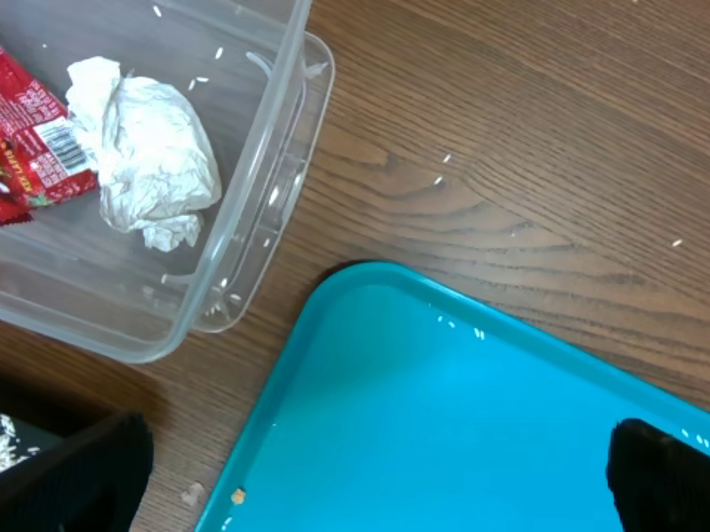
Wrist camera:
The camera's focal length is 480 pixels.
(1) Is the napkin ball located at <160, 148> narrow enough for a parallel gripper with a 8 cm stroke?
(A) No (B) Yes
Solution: (B)
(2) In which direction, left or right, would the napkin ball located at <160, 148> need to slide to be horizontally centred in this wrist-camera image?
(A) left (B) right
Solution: (B)
